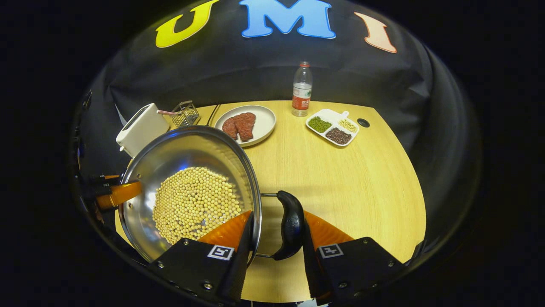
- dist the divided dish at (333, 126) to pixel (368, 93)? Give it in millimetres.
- About 319 mm
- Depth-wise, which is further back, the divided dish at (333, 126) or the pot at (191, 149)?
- The divided dish
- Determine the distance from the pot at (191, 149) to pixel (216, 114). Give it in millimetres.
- About 354 mm
